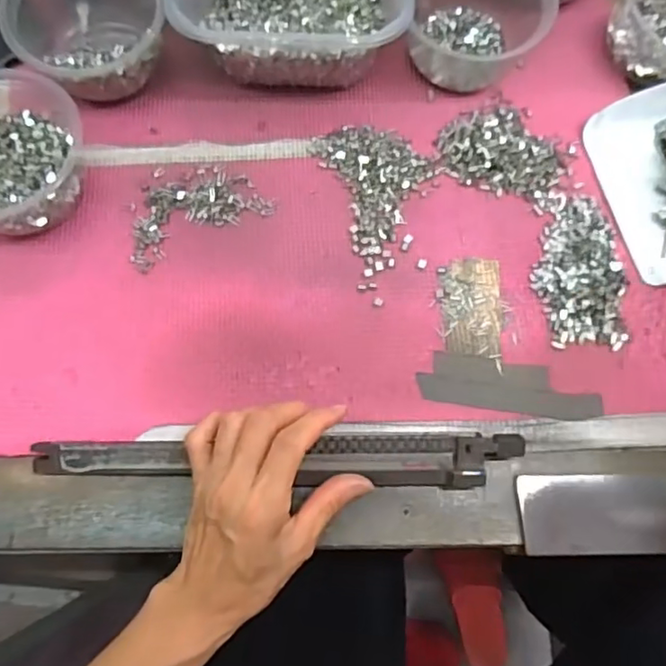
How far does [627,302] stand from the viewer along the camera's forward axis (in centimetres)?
42.6

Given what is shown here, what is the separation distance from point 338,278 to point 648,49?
0.312m

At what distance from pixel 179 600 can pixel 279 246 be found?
0.243 meters

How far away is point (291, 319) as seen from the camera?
42.0 cm

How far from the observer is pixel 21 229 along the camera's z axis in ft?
1.373

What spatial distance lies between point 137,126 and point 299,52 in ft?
0.456

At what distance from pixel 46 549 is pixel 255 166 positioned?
0.988 feet

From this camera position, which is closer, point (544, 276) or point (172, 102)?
point (544, 276)

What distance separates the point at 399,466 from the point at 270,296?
148mm

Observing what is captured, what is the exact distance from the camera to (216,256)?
1.435ft

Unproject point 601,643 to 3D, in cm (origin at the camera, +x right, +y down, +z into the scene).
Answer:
(23.7, 27.5, 52.9)

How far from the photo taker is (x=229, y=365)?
0.411 meters

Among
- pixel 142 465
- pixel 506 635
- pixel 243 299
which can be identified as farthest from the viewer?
pixel 506 635

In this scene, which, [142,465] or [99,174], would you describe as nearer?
[142,465]

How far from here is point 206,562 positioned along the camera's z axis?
13.50 inches

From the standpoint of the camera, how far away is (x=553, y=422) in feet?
1.309

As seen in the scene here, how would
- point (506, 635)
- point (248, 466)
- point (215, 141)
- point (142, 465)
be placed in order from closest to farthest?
point (248, 466)
point (142, 465)
point (215, 141)
point (506, 635)

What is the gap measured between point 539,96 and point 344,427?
1.015 feet

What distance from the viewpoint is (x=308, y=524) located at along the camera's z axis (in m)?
0.356

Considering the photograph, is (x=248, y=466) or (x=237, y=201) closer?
(x=248, y=466)

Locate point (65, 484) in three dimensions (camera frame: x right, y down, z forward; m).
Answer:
(-0.176, 0.100, 0.394)

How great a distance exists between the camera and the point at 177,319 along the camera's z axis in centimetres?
42.4

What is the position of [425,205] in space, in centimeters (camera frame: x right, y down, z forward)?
(6.9, -9.5, 44.9)
